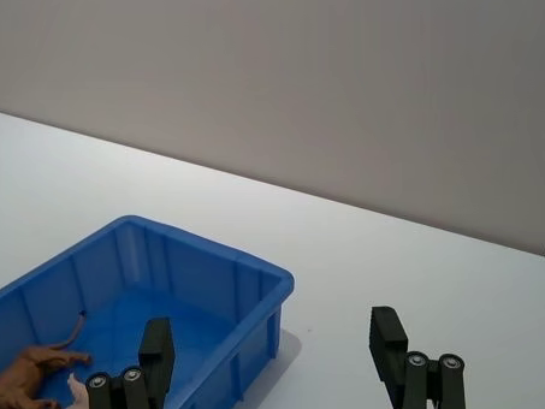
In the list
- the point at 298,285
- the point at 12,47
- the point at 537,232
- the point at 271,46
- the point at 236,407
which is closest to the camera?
the point at 236,407

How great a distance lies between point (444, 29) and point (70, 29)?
0.54 meters

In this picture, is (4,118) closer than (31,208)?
No

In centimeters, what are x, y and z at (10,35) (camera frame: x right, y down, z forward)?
(-44.4, -28.7, 78.3)

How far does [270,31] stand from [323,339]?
0.35 meters

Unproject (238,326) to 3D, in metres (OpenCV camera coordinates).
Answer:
(-0.022, 0.080, 0.308)

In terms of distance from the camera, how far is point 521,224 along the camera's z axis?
500 millimetres

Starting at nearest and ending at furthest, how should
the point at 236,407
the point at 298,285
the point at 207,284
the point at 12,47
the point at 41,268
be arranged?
the point at 236,407 < the point at 41,268 < the point at 207,284 < the point at 298,285 < the point at 12,47

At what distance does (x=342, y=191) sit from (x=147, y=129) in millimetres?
320

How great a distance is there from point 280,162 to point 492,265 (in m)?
0.28

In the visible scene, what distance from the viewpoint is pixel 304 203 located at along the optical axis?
587mm

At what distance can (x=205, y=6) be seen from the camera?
575mm

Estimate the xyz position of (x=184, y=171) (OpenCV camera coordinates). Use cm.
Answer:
(-12.4, -4.7, 66.7)

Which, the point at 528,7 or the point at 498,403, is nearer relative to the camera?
the point at 498,403

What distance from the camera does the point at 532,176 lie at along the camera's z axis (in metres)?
0.47

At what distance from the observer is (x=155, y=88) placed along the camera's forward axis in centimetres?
67.2

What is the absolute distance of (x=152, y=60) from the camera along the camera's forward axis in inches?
25.64

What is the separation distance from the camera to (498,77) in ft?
1.48

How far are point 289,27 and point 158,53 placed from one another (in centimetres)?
20.6

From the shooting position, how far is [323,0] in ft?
1.65

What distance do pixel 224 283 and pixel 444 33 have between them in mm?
314

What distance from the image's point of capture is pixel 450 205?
0.53 m
